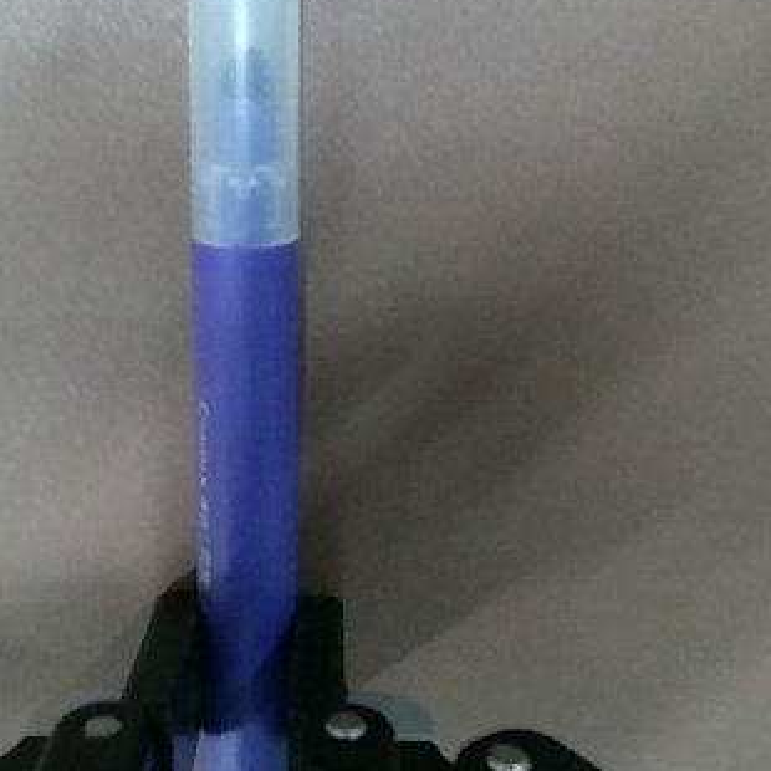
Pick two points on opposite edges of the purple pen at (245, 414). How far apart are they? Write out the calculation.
True size ≈ 1.4 cm
Edges: (197, 414), (299, 414)
Size in pixels = 299 - 197 = 102 px
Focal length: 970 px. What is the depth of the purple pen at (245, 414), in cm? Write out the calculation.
Distance from the camera = focal length * true size / size in pixels = 970 * 1.4 / 102 = 13.3 cm
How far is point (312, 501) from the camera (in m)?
0.15
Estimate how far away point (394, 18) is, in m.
0.13
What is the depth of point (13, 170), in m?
0.14
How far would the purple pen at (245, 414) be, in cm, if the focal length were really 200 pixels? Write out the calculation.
Distance from the camera = focal length * true size / size in pixels = 200 * 1.4 / 102 = 2.7 cm
